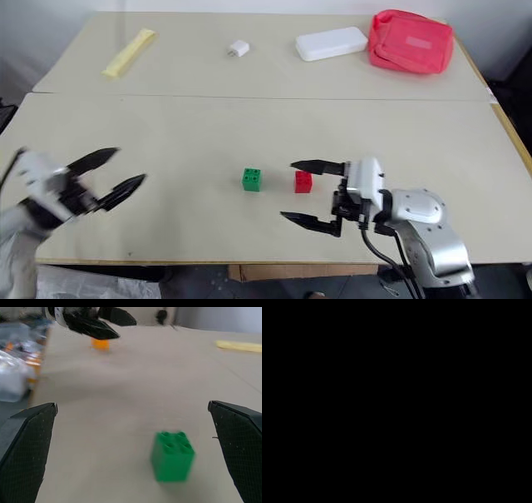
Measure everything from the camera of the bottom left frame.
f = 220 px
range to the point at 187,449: 21 centimetres
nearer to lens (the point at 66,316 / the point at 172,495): the point at 172,495
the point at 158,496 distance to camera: 21 centimetres
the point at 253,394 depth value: 40 centimetres
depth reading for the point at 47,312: 34 centimetres
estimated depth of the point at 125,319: 36 centimetres
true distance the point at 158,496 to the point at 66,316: 27 centimetres
